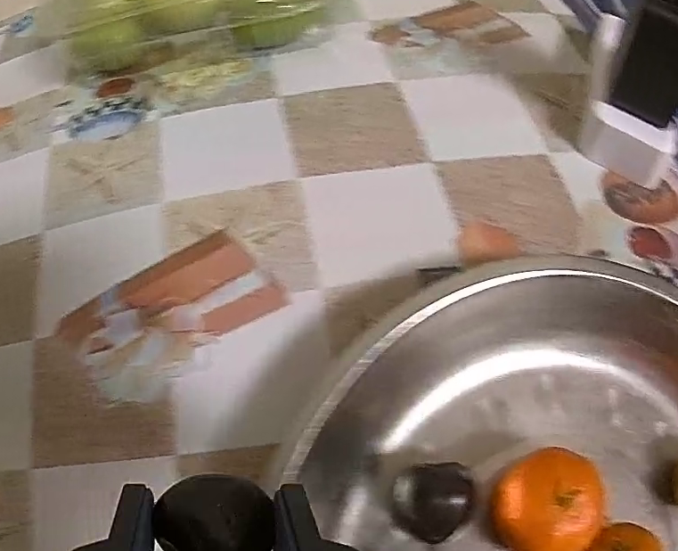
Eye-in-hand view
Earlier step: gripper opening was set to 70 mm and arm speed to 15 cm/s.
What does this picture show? It shows a shiny metal dish holding orange fruit and a dark round item on a checked tablecloth, with a black round object at the gripper and a clear pack of green fruit-like items behind.
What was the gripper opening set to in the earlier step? 70 mm
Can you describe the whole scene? A table is covered with a printed, checked cloth, and a round metal dish with orange fruit and a dark item sits at the lower right. A dark round object is between the gripper's black fingers at the bottom edge. Green round items in clear packaging are at the top left, and a white and black device is at the top right.
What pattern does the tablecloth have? It has a checked pattern of white and brownish squares, with printed pictures such as ribbon-tied gifts and starfish.
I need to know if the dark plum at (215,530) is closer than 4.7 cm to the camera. No.
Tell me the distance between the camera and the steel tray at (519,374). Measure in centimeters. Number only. 20.5
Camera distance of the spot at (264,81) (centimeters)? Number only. 29.1
